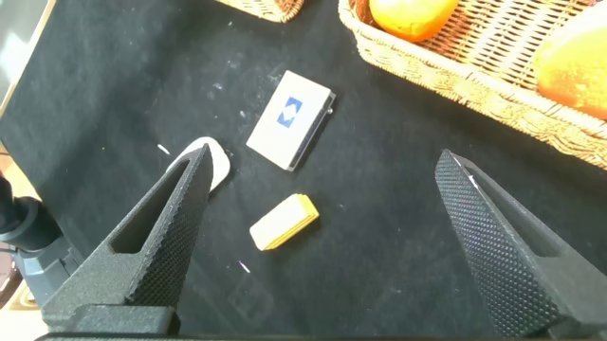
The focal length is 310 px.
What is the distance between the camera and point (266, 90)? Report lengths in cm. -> 37.9 cm
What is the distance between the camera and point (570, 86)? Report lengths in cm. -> 21.5 cm
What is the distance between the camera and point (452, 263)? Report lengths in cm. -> 26.8 cm
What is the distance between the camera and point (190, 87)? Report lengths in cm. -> 43.4 cm
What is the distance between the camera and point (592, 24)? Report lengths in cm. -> 19.9 cm
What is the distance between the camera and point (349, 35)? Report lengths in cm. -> 34.5 cm
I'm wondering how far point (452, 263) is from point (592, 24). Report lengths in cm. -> 19.7 cm
